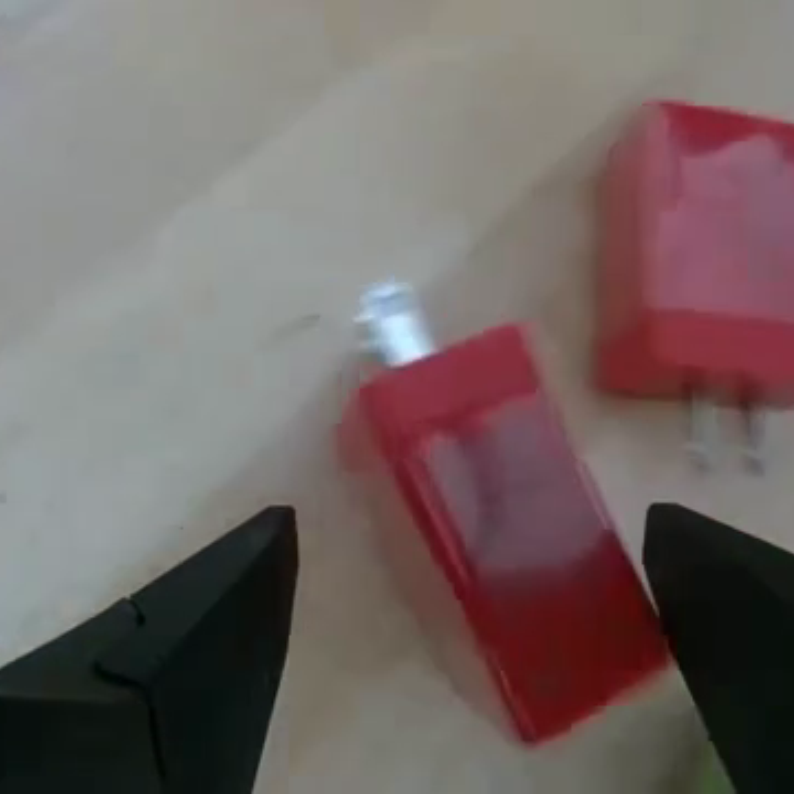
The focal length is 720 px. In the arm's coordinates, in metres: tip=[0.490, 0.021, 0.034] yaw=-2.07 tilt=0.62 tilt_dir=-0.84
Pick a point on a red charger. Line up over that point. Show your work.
Red charger: pixel (554, 583)
Where the gripper would land: (466, 528)
Offset right in the image ≈ 0.010 m
Offset up in the image ≈ -0.008 m
Image right, in the arm's axes = (cos(yaw), sin(yaw)) = (cos(-2.07), sin(-2.07)) = (-0.479, -0.878)
Image up, in the arm's axes = (-sin(yaw), cos(yaw)) = (0.878, -0.479)
Move = offset right · image right + offset up · image up = 0.010 · (-0.479, -0.878) + (-0.008) · (0.878, -0.479) = (-0.012, -0.005) m
Goal = tip + move = (0.490, 0.021) + (-0.012, -0.005) = (0.478, 0.016) m
Length of the move = √((-0.012)² + (-0.005)²) = 0.013 m
Lined up before moving (within 0.02 m)? 0.013 < 0.02, so yes
